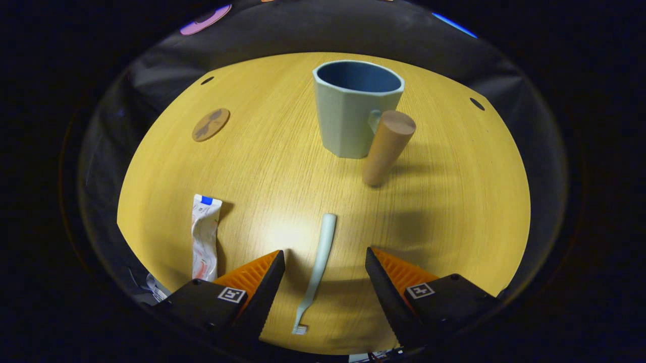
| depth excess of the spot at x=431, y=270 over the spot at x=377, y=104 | 1.3 inches |
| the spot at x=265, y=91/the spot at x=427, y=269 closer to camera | the spot at x=427, y=269 |
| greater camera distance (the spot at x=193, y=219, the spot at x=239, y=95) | the spot at x=239, y=95 |
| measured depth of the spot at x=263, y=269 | 4.0 inches |
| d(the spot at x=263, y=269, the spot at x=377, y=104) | 6.4 inches |
